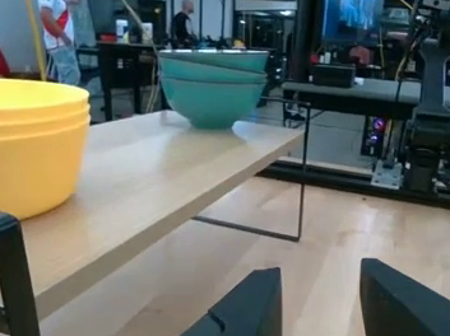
How far is the yellow bowl at (10, 173) from where the fingertips are?
A. 118.0 cm
B. 32.8 cm
C. 62.2 cm
D. 17.3 cm
D
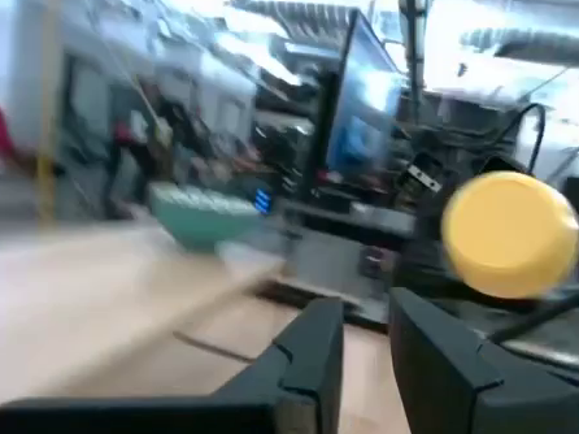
How far is the blue-green patterned mini bowl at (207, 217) from where the fingertips are?
A. 26.2 cm
B. 36.9 cm
B
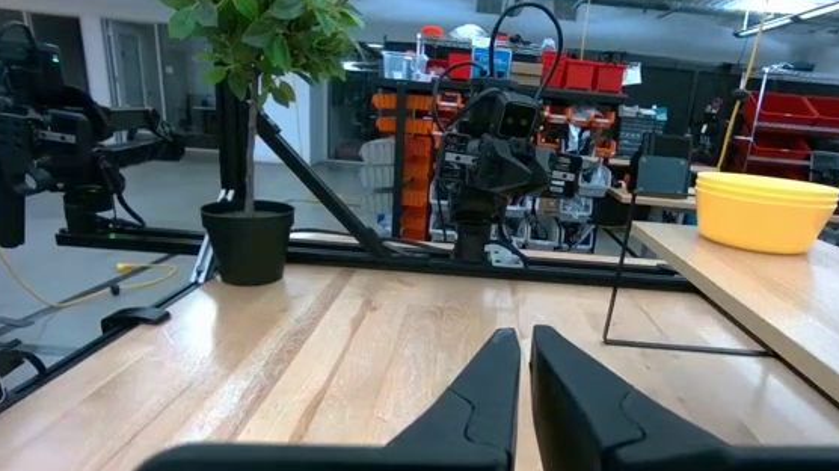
How far is the yellow bowl at (762, 227) from where the fingertips are?
A. 40.3 cm
B. 125.6 cm
C. 71.1 cm
A
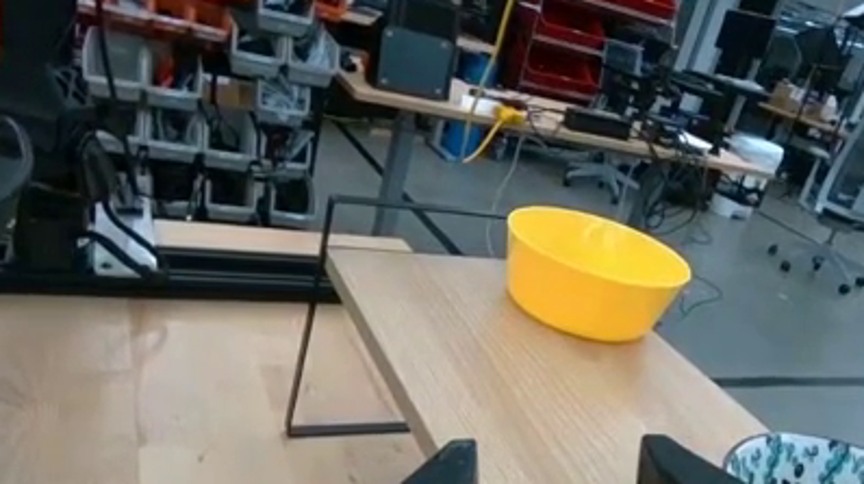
How far is the yellow bowl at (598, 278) from where the fingertips are?
A. 29.3 cm
B. 101.0 cm
C. 44.3 cm
D. 66.9 cm
A
